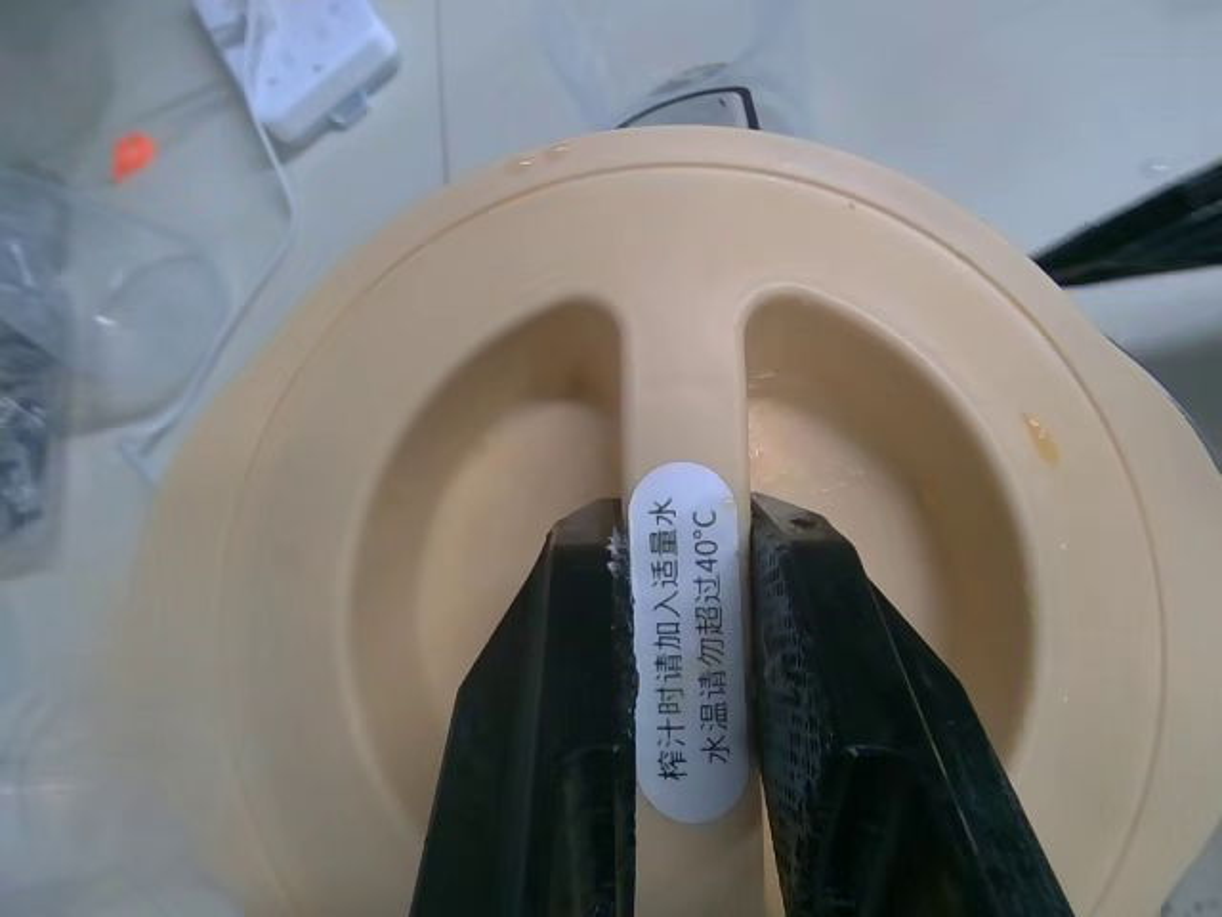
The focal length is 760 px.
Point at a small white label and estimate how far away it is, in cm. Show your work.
Position in the image: (680, 511)
Edge pixels: (682, 463), (694, 822)
Size in the image = √((694 − 682)² + (822 − 463)²) = 359 px
Real size ≈ 4.1 cm
Depth = focal length × real size ÷ size in the image = 760 × 4.1 ÷ 359 = 8.7 cm
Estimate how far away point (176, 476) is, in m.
0.111
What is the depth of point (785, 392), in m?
0.118
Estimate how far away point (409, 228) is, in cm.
11.6
